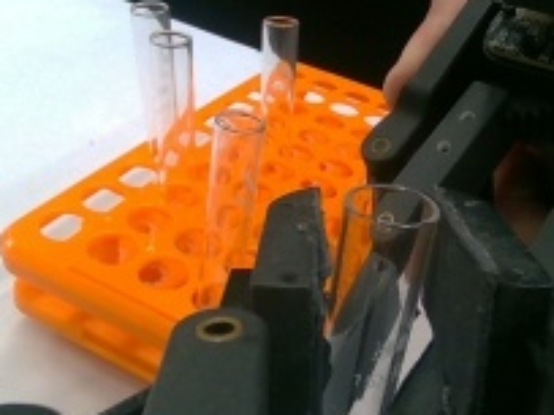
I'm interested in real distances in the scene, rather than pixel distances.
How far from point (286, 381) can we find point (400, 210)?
0.104 feet

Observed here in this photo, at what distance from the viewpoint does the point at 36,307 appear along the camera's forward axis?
0.23 metres

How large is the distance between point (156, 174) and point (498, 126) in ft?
0.54

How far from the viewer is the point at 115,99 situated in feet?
1.38

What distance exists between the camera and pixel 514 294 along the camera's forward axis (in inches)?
2.73

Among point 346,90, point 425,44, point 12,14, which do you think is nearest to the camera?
point 425,44

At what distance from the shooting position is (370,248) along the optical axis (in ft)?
0.27

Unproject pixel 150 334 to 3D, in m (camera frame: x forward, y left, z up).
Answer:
(0.200, 0.042, -0.043)

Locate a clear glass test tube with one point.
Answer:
(373,278)

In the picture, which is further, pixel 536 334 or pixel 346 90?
pixel 346 90

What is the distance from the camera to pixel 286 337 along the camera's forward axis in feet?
0.25

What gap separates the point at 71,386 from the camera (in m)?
0.23

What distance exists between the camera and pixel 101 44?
0.49 m

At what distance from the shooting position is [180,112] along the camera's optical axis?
0.24 metres

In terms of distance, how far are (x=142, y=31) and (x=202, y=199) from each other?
72mm

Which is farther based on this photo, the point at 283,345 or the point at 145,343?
the point at 145,343

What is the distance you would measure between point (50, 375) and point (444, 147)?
176mm

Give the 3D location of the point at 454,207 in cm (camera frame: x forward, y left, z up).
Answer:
(8.9, -2.7, 0.0)
